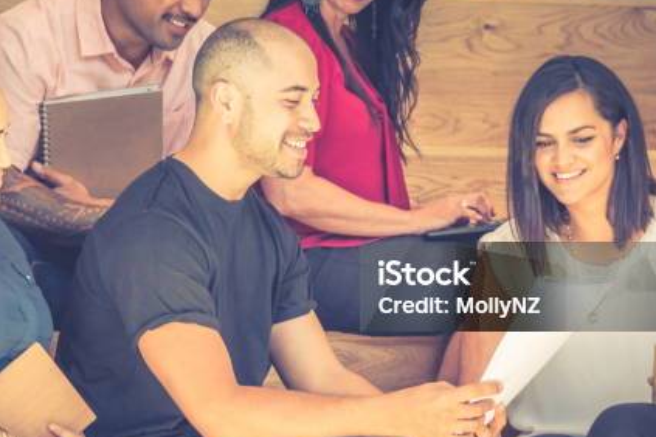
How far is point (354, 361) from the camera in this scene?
4411 mm

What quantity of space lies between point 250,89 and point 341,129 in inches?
34.9

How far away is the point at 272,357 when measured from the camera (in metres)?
3.88

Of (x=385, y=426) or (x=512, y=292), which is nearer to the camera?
(x=385, y=426)

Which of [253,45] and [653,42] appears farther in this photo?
[653,42]

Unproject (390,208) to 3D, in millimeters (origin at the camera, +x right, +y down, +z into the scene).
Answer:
(101, -16, 4518)

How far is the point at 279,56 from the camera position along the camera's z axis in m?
3.76

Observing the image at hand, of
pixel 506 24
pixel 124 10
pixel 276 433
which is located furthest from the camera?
pixel 506 24

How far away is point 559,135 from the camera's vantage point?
4.20 metres

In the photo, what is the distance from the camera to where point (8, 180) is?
169 inches

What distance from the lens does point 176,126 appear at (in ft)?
15.6

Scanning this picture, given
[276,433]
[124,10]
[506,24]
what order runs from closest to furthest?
[276,433] → [124,10] → [506,24]

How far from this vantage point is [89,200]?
427 centimetres

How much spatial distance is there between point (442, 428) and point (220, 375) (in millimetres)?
289

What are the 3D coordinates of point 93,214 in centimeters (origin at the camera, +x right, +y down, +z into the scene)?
(-35, -1, 418)

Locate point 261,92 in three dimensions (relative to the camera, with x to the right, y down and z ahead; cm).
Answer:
(-9, -17, 373)

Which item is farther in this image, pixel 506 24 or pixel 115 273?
pixel 506 24

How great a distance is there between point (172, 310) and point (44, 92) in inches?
51.5

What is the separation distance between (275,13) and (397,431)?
1.43 metres

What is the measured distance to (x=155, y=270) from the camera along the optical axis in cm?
341

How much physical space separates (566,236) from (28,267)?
93 cm

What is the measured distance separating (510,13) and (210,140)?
2.00 metres

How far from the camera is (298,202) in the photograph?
446 cm
